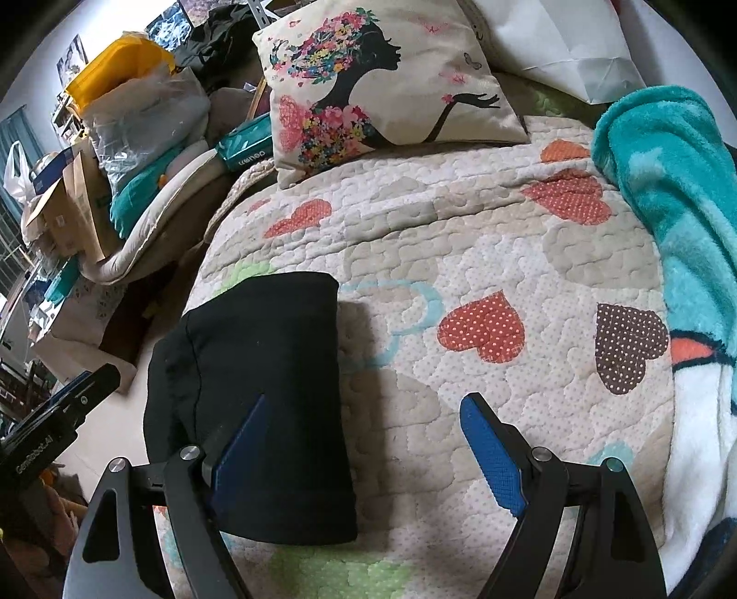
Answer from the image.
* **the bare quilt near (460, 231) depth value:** 247 mm
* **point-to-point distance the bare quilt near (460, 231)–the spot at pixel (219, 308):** 219 mm
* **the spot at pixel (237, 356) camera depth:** 170 mm
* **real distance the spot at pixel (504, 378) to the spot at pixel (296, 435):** 135 mm
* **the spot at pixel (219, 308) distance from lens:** 187 mm
